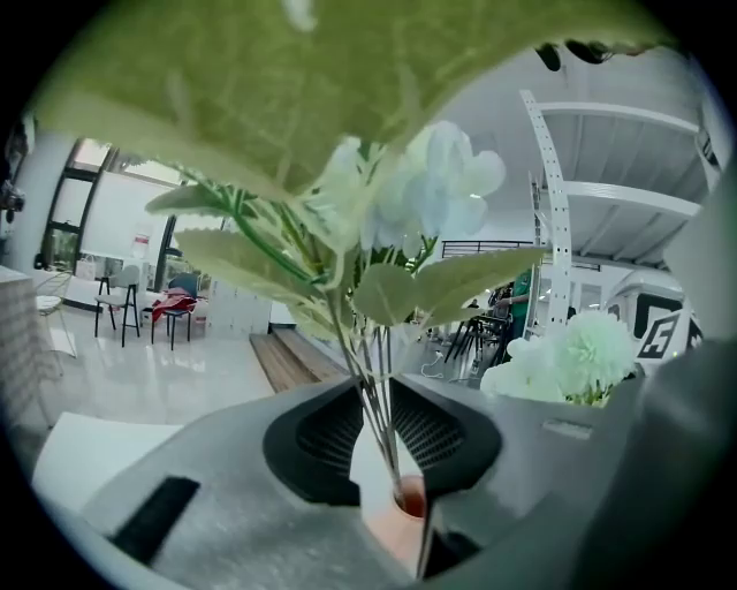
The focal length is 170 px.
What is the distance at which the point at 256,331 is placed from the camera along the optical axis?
232.6 centimetres

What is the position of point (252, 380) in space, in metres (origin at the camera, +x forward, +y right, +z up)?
(1.370, -1.154, -0.849)

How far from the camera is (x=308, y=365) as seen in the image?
5.278 feet

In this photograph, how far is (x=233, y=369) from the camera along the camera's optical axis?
4.725 feet

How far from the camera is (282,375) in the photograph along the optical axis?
1477 mm

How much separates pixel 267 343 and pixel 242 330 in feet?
1.724

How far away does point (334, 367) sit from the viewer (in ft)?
5.703

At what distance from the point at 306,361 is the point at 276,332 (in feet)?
3.348

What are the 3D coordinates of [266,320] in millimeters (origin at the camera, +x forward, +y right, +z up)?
(2430, -1647, -439)

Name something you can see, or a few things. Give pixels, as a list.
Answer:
- vase (405, 515)

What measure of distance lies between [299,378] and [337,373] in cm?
36.9

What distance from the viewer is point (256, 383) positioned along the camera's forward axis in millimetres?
1354

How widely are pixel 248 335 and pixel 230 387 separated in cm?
124.4

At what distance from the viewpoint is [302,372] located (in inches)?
62.67

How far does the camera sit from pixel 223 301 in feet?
6.474
